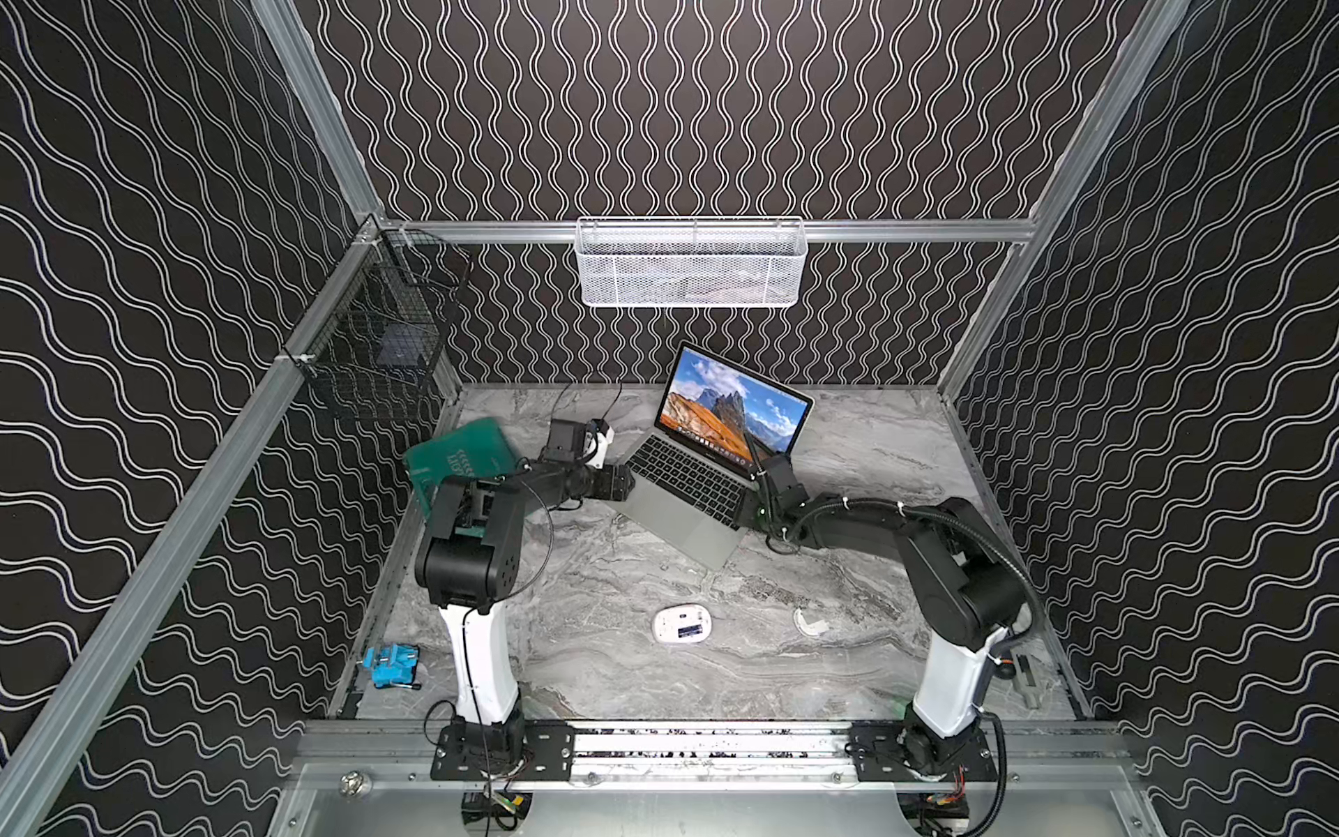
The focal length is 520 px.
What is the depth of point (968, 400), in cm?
120.2
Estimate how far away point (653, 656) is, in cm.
85.0
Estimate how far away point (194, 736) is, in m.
0.596
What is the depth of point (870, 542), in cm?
60.6
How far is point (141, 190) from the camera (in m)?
0.528
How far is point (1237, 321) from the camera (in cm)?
60.5
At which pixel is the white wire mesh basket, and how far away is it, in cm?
(673, 261), 104.2 cm
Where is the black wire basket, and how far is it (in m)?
(384, 328), 0.990 m
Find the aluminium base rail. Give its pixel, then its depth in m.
(593, 755), 0.768 m
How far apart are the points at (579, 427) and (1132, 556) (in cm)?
85.0
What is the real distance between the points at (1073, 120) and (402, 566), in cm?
137.2
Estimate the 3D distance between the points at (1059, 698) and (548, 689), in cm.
79.9
